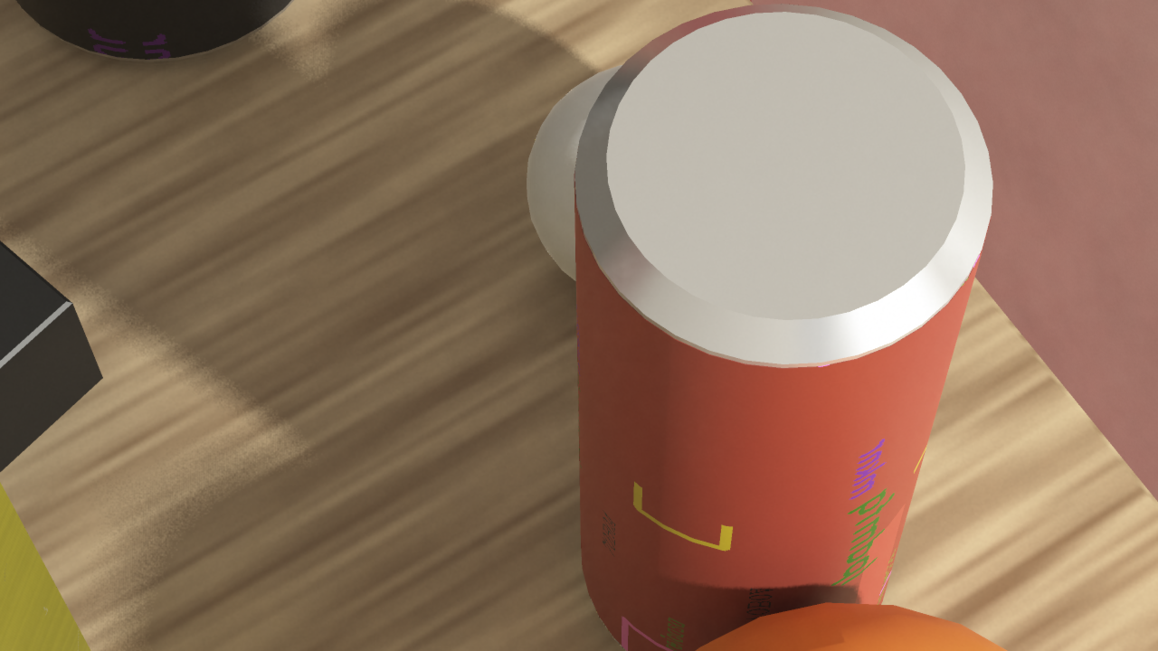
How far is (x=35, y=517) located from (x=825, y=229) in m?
0.185

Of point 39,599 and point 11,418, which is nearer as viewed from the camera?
point 39,599

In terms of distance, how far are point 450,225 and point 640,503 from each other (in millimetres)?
117

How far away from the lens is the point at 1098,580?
429mm

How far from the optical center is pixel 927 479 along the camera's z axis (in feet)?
1.435

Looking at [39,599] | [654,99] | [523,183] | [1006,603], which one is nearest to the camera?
[654,99]

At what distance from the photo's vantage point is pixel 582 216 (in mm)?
313

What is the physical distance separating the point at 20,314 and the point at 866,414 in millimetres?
164

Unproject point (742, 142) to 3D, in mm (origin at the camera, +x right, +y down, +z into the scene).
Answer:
(21, -23, 313)

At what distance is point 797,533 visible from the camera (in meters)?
0.352

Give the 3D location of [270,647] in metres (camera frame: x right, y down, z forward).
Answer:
(-0.053, 0.055, 0.424)

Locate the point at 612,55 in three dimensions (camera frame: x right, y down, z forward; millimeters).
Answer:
(7, -52, 478)

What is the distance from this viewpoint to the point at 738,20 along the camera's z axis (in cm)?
32.1

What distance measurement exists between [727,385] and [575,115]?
0.126 metres

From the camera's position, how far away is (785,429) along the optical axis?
0.320 meters

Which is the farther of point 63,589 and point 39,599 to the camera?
point 63,589

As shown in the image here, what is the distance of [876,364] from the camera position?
1.012ft

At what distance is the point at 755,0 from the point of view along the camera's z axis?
3.787 feet

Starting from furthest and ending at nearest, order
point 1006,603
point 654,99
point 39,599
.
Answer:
point 1006,603
point 39,599
point 654,99

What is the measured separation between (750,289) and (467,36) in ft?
0.622

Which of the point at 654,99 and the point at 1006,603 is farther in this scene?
the point at 1006,603

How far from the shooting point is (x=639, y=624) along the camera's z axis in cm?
40.2

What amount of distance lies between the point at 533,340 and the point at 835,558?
101 mm
